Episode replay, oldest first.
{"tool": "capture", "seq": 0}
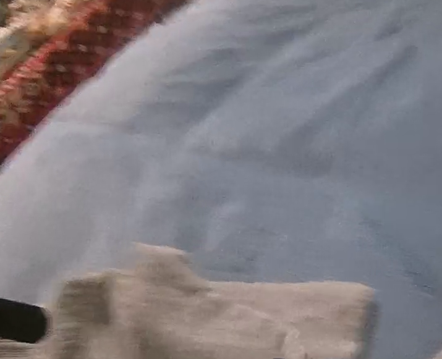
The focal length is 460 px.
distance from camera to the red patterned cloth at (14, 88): 1.11 meters
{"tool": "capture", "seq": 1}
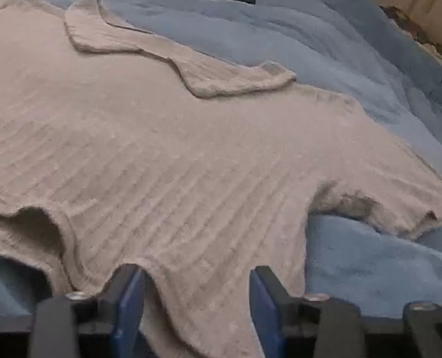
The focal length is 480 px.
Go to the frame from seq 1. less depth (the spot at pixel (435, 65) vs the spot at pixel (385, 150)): The spot at pixel (385, 150)
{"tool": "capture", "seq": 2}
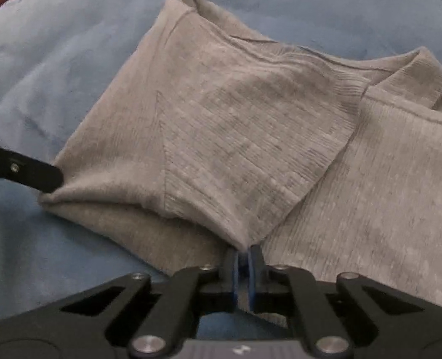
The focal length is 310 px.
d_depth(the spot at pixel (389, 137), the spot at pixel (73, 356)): 0.14 meters
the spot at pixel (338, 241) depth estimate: 0.16 meters
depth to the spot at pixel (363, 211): 0.16 meters
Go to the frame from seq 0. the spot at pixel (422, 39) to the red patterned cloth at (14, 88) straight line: 1.03 meters
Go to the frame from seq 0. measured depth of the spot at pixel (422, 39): 0.35 meters
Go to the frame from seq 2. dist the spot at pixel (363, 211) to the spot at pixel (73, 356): 0.16 meters
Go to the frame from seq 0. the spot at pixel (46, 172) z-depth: 0.44 meters
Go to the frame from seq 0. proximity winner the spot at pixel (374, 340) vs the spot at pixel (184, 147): The spot at pixel (374, 340)
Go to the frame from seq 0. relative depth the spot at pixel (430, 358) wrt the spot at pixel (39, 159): -0.33 meters
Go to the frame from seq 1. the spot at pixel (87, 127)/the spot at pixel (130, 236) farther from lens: The spot at pixel (87, 127)
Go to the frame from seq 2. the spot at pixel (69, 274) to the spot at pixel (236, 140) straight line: 0.13 meters
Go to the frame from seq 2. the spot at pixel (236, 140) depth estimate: 0.19 meters
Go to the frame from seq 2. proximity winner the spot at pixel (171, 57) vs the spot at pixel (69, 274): The spot at pixel (69, 274)
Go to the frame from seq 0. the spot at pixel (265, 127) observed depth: 0.34 meters
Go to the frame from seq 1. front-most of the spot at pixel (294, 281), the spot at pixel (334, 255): The spot at pixel (294, 281)
